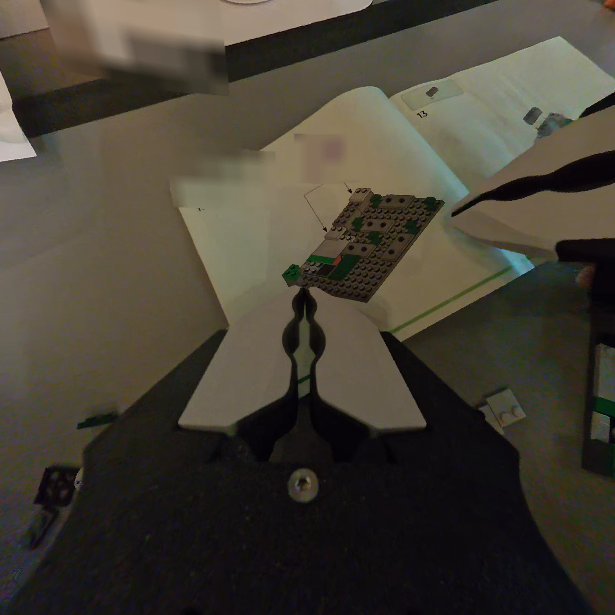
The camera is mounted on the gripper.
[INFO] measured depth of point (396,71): 23 centimetres
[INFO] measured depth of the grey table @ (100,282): 17 centimetres
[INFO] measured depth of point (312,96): 22 centimetres
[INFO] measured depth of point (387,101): 20 centimetres
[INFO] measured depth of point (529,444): 14 centimetres
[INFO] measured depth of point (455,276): 16 centimetres
